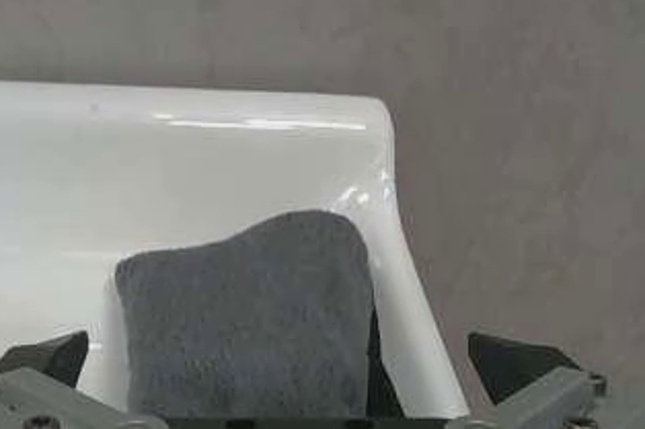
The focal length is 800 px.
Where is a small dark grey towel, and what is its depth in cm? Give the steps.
Position in the image: (247, 323)
Edges: (124, 314), (370, 314)
Size in the image = 370 - 124 = 246 px
Actual size ≈ 8.8 cm
Distance from the camera = focal length × actual size / size in the image = 800 × 8.8 / 246 = 28.6 cm
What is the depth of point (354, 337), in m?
0.27
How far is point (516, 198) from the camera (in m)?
0.42
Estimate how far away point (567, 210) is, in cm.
43.6
